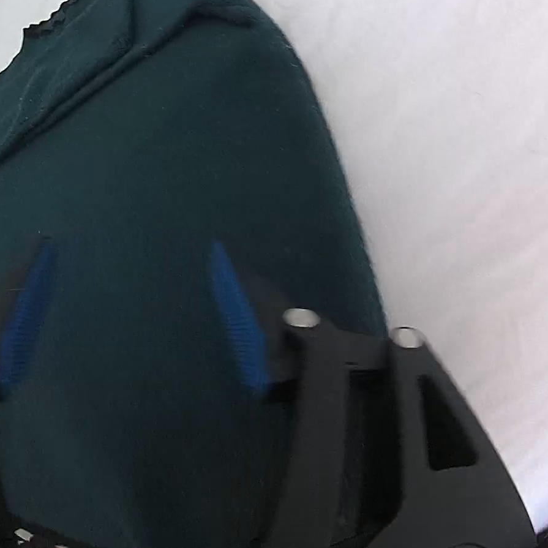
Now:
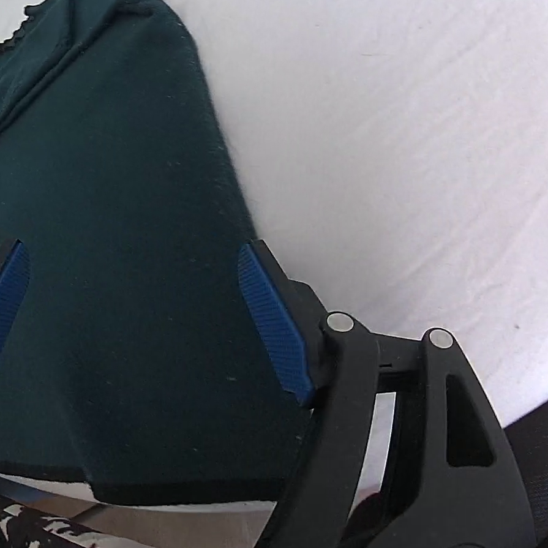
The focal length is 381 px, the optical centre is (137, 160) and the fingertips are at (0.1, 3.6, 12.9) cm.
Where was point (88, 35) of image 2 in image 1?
[157, 37]
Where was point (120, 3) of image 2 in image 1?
[201, 3]
